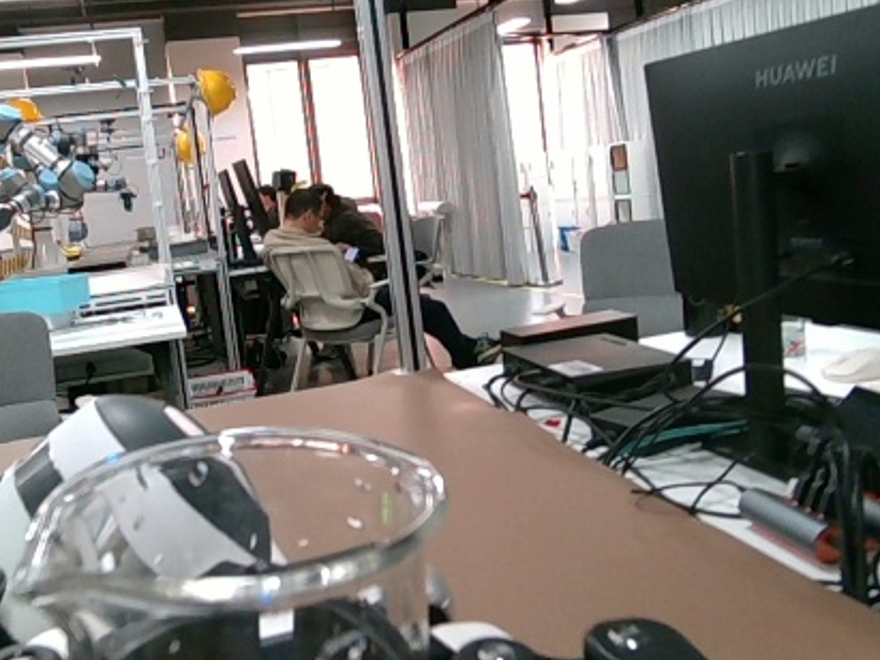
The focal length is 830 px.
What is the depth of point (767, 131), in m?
0.898
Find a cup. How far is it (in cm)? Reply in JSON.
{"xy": [230, 581], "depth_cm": 10.2}
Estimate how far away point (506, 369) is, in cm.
130.3
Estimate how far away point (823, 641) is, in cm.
54.1
